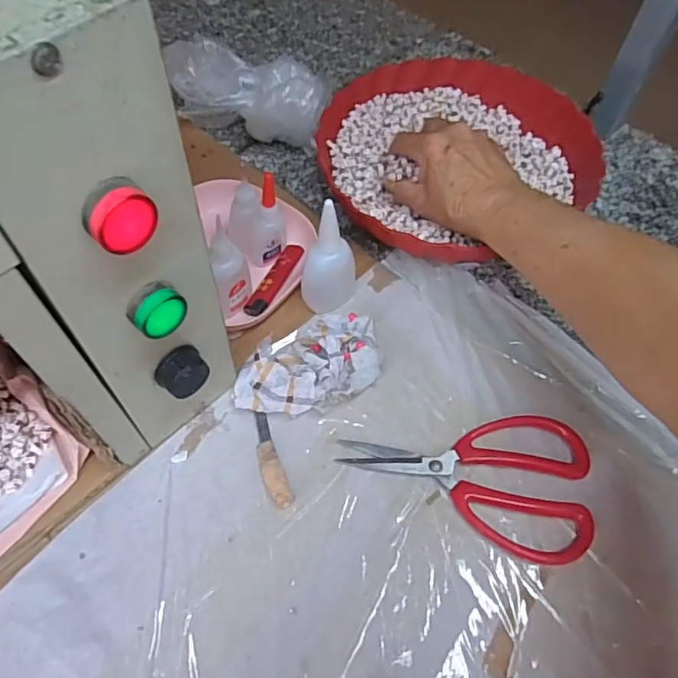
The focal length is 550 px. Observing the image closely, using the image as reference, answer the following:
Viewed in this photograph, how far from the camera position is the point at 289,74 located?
54.0 cm

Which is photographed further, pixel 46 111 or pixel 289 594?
pixel 289 594

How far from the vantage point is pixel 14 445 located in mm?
347

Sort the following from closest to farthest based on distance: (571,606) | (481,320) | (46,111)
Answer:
(46,111) < (571,606) < (481,320)

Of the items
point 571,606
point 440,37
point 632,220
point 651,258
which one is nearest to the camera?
point 651,258

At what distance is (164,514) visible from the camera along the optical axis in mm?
362

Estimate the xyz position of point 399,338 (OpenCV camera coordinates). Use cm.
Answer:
(4.6, 0.0, 44.3)

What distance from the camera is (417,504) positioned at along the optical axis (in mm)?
375

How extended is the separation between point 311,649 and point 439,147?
14.65 inches

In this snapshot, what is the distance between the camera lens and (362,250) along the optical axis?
1.655 feet

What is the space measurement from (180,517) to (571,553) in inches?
10.06

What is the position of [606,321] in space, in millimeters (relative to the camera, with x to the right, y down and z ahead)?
(147, -9, 323)

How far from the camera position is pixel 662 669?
0.335m

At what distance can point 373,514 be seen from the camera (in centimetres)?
37.0

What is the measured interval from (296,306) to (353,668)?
0.875 feet

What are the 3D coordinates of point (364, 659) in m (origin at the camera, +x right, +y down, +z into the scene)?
(0.014, 0.191, 0.321)

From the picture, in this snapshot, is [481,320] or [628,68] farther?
[628,68]

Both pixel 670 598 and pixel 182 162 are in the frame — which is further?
pixel 670 598

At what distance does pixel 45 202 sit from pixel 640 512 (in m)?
0.398

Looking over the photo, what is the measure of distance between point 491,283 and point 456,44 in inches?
13.91

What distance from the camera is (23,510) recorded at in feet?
1.106

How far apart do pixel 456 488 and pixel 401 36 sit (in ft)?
1.853

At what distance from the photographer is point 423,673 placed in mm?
321
